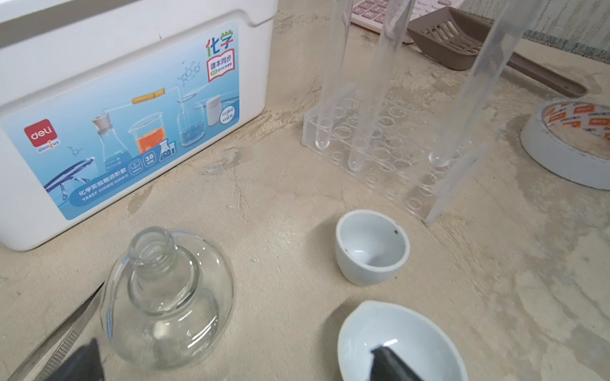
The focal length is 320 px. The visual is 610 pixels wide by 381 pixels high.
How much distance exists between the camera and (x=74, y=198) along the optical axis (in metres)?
0.22

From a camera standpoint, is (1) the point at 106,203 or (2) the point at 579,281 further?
(2) the point at 579,281

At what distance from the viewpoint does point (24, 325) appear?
0.19m

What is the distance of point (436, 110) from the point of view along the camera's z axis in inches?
15.35

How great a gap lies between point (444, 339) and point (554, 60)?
16.31 inches

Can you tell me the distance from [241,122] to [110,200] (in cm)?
14.8

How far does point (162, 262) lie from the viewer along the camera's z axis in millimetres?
146

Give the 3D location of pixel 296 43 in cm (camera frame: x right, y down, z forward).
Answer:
(-1.7, -20.1, 47.3)

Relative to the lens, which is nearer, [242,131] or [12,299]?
[12,299]

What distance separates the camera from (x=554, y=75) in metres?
0.41

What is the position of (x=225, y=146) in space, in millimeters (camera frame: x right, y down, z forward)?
(-85, -43, 324)

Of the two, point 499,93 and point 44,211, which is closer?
point 44,211

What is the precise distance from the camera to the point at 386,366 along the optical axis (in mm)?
92

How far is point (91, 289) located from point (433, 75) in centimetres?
42.9

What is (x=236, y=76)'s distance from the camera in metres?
0.28

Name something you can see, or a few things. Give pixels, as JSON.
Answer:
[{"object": "clear rack", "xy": [400, 153]}]

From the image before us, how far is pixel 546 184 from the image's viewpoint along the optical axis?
12.97 inches

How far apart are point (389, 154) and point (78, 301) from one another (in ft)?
0.96
